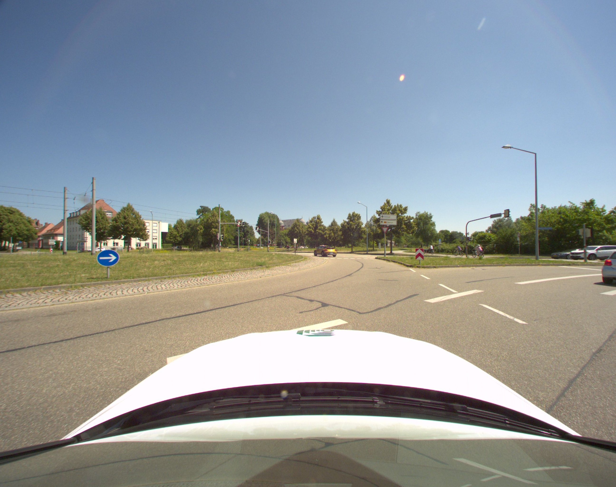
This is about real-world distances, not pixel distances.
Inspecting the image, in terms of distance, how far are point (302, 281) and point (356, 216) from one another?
43.1m

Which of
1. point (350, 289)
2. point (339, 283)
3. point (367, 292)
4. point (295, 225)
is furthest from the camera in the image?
point (295, 225)

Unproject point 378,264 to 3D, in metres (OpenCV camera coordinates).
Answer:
(5.06, 1.67, 17.54)

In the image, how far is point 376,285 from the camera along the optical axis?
838 centimetres

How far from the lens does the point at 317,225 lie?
57776mm

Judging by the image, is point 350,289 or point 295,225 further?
point 295,225

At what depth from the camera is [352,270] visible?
13305mm

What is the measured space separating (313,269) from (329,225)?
172 feet

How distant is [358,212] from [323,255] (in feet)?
80.7

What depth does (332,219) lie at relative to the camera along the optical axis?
6511 cm

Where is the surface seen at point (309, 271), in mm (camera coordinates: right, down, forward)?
(-137, 1566, 12298)

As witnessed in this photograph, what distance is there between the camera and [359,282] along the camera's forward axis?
9.10m

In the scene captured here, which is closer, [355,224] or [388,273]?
[388,273]

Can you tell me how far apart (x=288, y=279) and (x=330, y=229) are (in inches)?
2157

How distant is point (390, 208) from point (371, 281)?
37769mm

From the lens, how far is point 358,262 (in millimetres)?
18800

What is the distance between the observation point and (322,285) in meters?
8.46

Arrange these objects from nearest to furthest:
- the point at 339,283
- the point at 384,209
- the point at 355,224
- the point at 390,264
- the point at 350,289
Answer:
1. the point at 350,289
2. the point at 339,283
3. the point at 390,264
4. the point at 384,209
5. the point at 355,224

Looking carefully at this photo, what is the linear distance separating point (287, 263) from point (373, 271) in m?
6.38

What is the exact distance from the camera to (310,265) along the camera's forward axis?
1544cm

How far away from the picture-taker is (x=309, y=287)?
7918 mm

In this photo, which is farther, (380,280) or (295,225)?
(295,225)

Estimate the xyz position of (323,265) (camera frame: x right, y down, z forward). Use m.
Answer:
(0.79, 1.60, 16.30)
